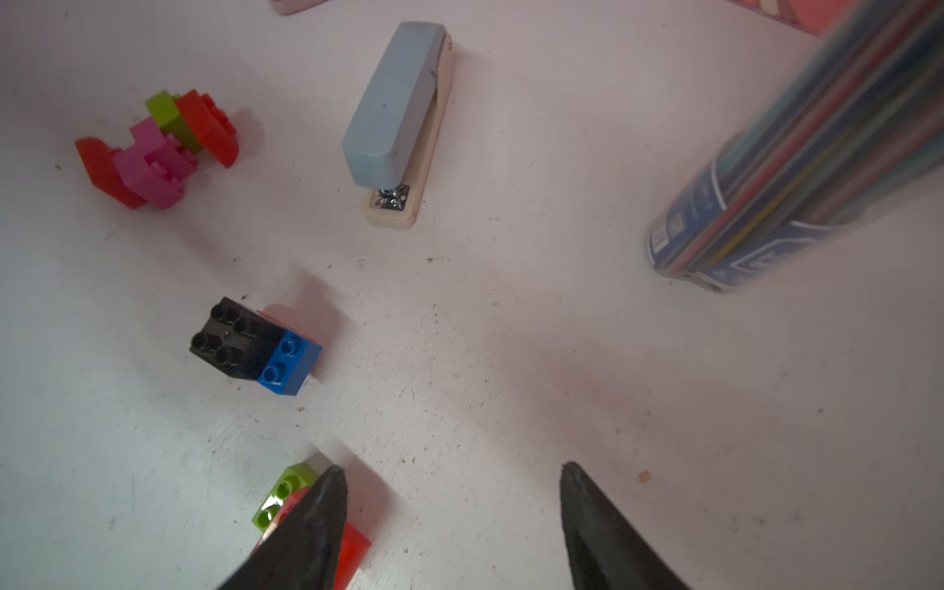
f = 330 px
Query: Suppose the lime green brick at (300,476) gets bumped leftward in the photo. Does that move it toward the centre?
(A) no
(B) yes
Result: A
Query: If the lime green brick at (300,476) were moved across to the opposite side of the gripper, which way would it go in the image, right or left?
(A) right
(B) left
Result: A
